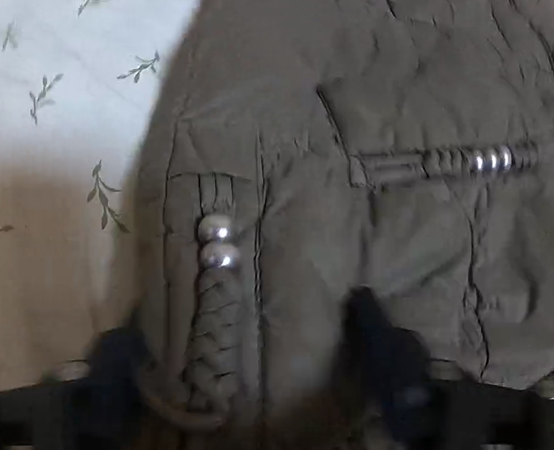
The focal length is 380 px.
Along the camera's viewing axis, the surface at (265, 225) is one hundred twenty-two millimetres out.
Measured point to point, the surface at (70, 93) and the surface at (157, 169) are seventy millimetres apart.
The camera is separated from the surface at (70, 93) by one hundred forty-five millimetres.
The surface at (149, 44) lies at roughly one hundred sixty-nine millimetres from the camera.
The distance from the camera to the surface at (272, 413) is one hundred two millimetres.
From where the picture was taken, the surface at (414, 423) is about seventy millimetres away.
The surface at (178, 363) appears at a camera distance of ninety-nine millimetres.
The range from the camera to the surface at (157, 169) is one hundred twenty millimetres.
